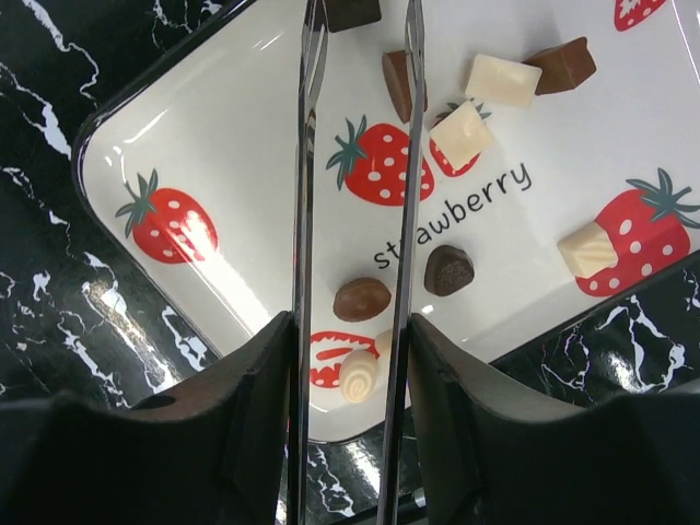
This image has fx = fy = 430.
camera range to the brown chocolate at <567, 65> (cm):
20
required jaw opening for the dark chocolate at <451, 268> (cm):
3
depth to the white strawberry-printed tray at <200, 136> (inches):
10
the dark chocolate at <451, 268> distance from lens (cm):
26
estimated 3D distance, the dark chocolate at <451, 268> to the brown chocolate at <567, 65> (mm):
122
